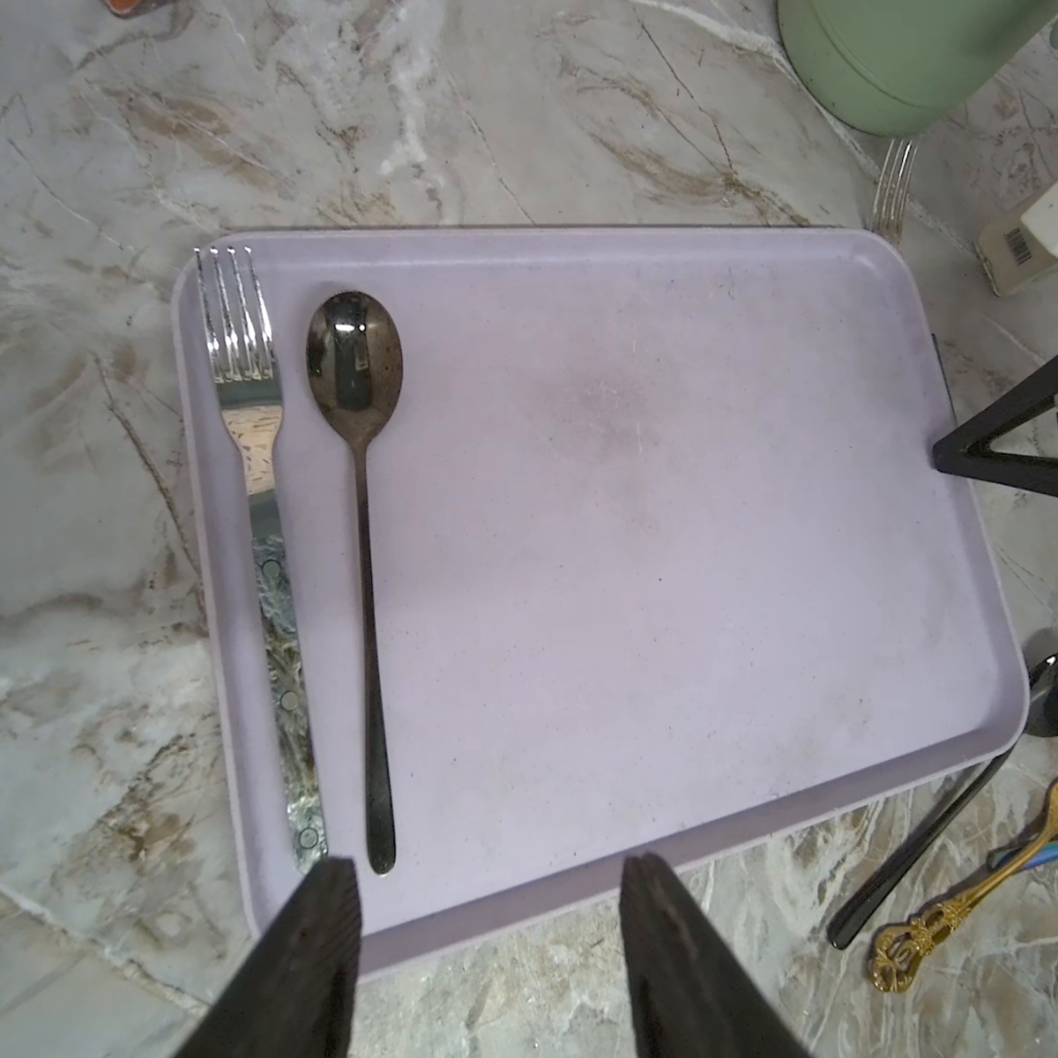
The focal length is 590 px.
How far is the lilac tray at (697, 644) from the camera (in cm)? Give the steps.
Real span ≈ 26.9 cm
Edges: (578, 229), (696, 861)
Span in the image = √((696 - 578)² + (861 - 229)²) = 643 px
Distance = focal length × real span / span in the image = 590 × 26.9 / 643 = 24.7 cm
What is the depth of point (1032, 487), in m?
0.277
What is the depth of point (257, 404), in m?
0.231
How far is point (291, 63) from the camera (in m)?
0.265
